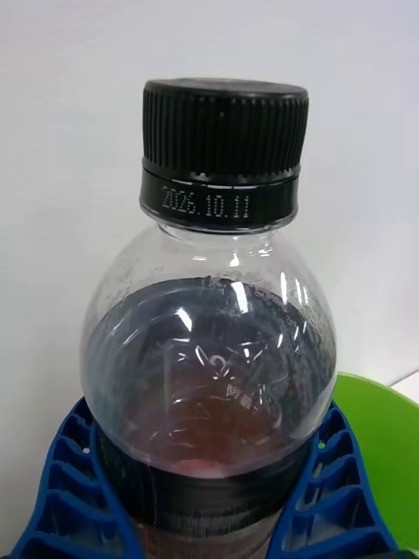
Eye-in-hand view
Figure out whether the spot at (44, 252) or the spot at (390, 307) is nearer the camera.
spot at (44, 252)

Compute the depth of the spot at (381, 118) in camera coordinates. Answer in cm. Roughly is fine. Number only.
32

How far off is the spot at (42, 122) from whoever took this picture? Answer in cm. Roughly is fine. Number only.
18

